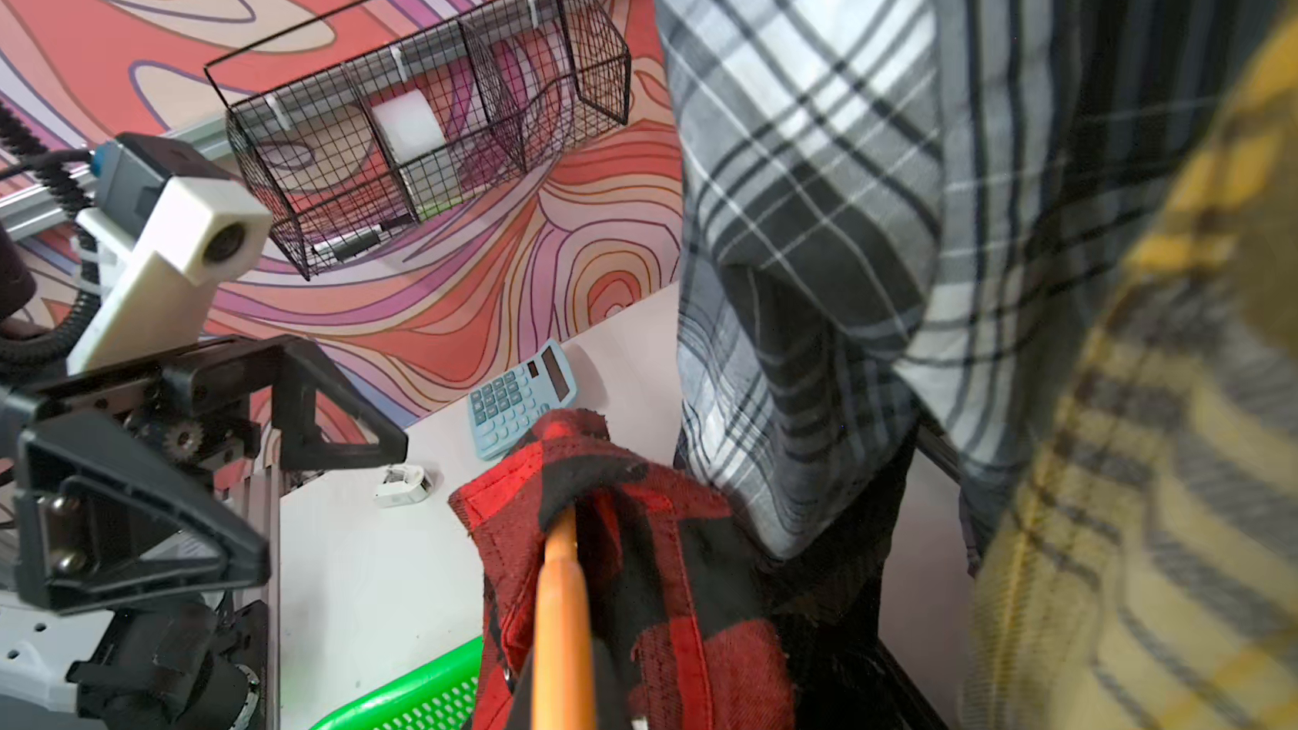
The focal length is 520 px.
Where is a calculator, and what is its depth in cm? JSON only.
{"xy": [534, 387], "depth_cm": 65.8}
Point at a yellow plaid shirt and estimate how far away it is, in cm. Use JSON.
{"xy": [1150, 695], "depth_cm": 6.5}
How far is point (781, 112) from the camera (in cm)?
10.3
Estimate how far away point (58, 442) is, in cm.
16.6
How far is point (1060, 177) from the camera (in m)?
0.092
